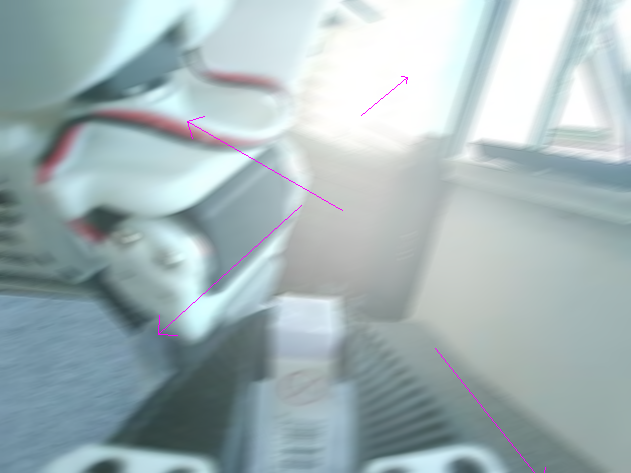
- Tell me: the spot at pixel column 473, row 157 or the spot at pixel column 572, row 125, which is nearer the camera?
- The spot at pixel column 473, row 157.
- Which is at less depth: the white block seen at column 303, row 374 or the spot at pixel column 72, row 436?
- The white block seen at column 303, row 374.
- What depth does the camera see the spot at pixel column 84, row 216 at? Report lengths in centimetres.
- 8.2 centimetres.
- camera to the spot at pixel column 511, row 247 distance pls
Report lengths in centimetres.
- 57.5 centimetres.
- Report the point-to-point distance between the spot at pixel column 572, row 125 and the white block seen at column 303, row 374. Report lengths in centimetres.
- 121.2 centimetres.
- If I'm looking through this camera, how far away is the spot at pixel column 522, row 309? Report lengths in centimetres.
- 54.7 centimetres.
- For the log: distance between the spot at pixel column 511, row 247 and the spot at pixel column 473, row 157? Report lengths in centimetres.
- 13.8 centimetres.
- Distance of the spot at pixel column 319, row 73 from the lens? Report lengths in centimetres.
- 60.2 centimetres.
